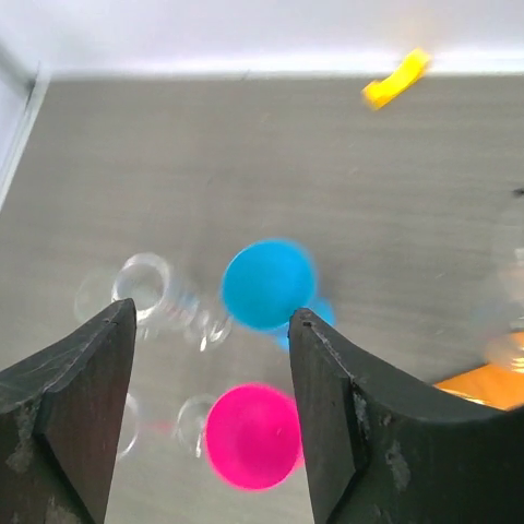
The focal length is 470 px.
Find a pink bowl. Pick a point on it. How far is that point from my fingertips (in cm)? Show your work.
Where the fingertips would meet: pixel (208, 316), depth ≈ 14.9 cm
Pink bowl: pixel (252, 442), depth ≈ 38.7 cm
Forward = object depth − fingertip depth = 38.7 − 14.9 = 23.8 cm
Right of the fingertips ≈ 3.1 cm
Down from the fingertips ≈ 13.1 cm
Straight-line distance = √(forward² + right² + down²) = √(23.8² + 3.1² + 13.1²) = 27.3 cm
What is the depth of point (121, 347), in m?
0.130
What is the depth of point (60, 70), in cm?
84.1
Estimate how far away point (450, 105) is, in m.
0.586
